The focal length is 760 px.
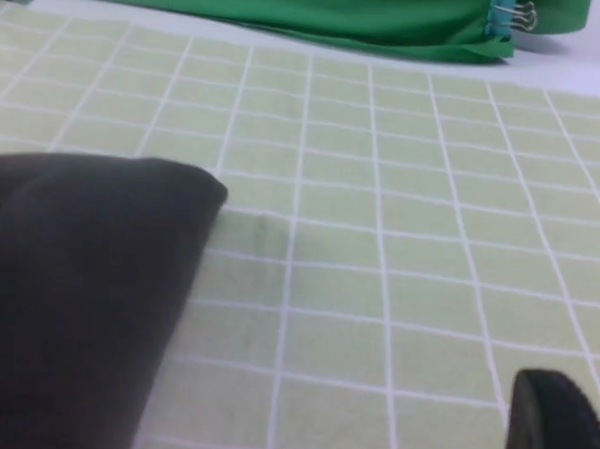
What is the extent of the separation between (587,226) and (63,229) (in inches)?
12.15

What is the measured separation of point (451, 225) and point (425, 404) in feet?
0.510

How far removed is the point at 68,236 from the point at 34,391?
0.080 meters

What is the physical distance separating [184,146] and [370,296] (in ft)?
0.609

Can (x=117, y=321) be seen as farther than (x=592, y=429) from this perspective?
Yes

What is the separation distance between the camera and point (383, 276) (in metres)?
0.393

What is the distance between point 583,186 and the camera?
1.673 feet

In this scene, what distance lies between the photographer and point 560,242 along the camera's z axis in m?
0.446

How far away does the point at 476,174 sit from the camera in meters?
0.507

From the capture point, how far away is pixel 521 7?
2.237ft

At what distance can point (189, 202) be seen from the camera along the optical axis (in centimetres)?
39.2

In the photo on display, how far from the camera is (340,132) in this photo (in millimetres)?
538

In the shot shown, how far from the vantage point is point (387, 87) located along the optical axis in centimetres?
61.0

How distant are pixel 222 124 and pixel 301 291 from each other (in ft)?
0.637

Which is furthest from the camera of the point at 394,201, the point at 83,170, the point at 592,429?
the point at 394,201

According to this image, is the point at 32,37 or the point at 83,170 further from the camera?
the point at 32,37

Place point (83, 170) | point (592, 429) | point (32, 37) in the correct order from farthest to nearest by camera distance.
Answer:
point (32, 37) > point (83, 170) > point (592, 429)

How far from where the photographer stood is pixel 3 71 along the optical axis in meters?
0.551

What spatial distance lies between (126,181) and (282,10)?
364mm

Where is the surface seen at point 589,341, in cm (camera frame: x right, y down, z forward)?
(14.2, 5.7, 36.7)

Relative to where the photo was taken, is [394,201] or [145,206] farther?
[394,201]

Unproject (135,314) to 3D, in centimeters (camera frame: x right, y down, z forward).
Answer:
(-7.2, 4.0, 33.7)

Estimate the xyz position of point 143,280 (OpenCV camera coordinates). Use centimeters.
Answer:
(-7.3, 2.6, 35.6)
